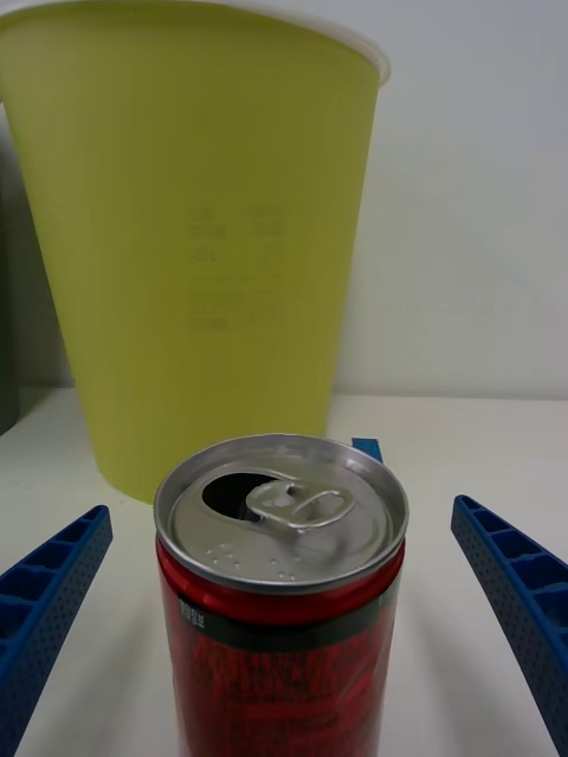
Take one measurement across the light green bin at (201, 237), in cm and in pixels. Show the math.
True size ≈ 17.7 cm
Opposite edges: (45, 267), (362, 185)
Apparent size = √((362 - 45)² + (267 - 185)²) = 327 px
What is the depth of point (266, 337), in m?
0.238
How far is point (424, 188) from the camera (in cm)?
36.0
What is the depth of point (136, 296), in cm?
21.7
